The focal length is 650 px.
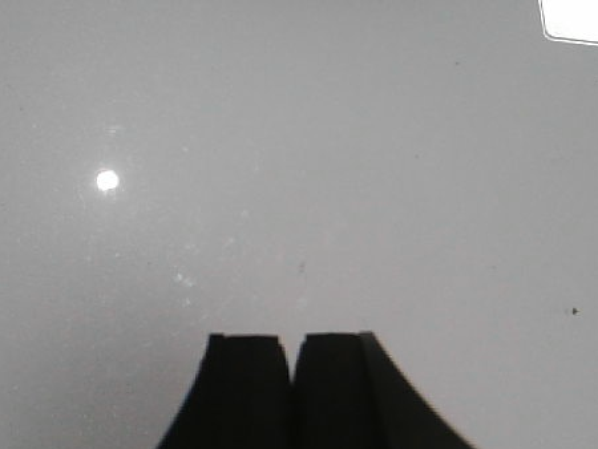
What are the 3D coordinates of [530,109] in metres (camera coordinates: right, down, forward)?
(0.150, -0.075, 0.429)

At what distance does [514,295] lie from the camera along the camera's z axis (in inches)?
14.41

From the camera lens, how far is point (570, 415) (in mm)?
338

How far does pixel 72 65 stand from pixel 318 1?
0.174 m

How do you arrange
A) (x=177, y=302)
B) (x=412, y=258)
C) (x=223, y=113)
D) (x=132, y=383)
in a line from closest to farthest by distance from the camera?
(x=132, y=383) < (x=177, y=302) < (x=412, y=258) < (x=223, y=113)

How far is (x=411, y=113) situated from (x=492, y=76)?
0.218 ft

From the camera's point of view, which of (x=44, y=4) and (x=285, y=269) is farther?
(x=44, y=4)

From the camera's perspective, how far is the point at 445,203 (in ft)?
1.280

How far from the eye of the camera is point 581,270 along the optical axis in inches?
14.84

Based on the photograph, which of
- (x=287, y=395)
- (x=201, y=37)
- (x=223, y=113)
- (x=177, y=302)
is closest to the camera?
(x=287, y=395)

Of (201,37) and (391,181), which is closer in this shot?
(391,181)

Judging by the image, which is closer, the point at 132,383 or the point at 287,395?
the point at 287,395

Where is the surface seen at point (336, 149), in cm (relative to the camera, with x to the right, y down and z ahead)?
(2.3, -4.6, 40.2)

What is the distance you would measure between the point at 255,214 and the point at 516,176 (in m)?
0.161

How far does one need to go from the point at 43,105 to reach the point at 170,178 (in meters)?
0.096

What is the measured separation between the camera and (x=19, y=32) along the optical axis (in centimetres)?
42.6

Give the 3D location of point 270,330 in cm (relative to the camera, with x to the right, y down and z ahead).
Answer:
(-1.5, 5.6, 34.5)

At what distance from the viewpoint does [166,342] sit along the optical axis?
1.108 feet

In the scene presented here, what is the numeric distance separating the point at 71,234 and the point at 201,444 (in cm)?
30.1

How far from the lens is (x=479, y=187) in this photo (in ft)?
1.304

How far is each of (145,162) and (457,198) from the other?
0.187m

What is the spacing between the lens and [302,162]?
396 mm

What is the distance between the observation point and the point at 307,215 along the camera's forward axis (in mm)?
379
